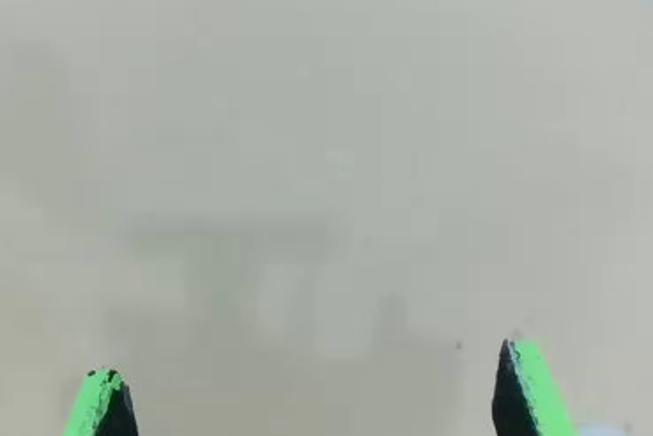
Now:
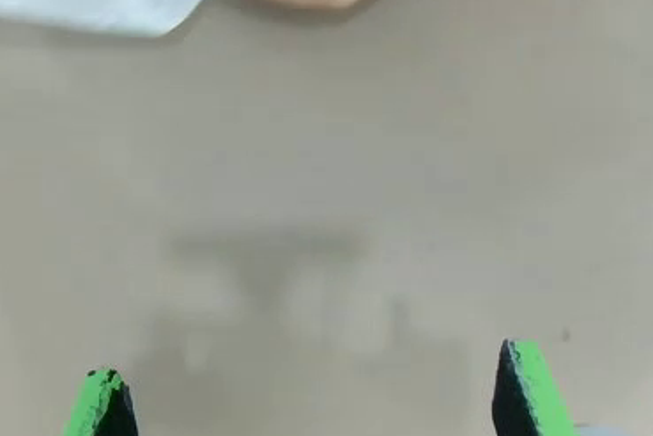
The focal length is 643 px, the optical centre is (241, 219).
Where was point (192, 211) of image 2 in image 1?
[150, 195]
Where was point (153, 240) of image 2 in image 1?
[107, 226]
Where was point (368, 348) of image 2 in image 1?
[346, 342]
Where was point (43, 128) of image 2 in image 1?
out of view
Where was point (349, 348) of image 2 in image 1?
[324, 343]
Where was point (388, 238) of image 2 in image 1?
[365, 223]
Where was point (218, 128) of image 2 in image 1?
[179, 103]
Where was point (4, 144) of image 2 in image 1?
out of view
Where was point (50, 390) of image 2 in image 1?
out of view
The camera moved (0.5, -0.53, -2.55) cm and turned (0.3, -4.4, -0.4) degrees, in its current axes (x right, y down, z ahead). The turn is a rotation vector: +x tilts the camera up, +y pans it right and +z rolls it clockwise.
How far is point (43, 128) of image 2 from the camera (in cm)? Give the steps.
In image 1: out of view, so can't triangulate
Estimated depth ~ 27.9 cm
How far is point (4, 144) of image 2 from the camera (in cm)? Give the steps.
In image 1: out of view, so can't triangulate
Estimated depth ~ 27.7 cm
